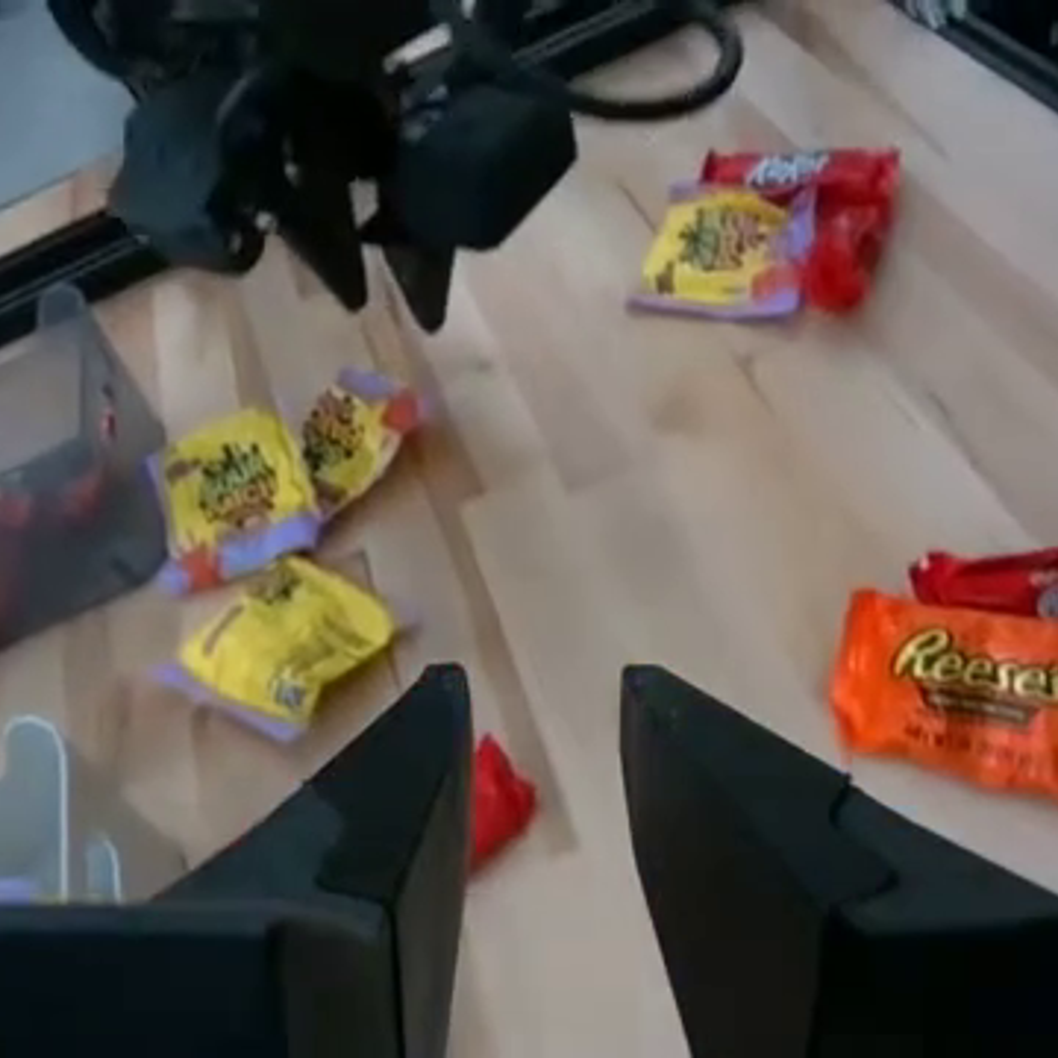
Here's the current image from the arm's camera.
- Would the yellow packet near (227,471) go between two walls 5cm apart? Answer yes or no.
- no
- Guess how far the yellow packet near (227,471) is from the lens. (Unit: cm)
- About 43.3cm from the camera.
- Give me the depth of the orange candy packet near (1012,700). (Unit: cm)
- Looks like 26.8cm.
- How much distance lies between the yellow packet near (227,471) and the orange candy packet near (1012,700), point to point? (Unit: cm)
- approx 31.9cm
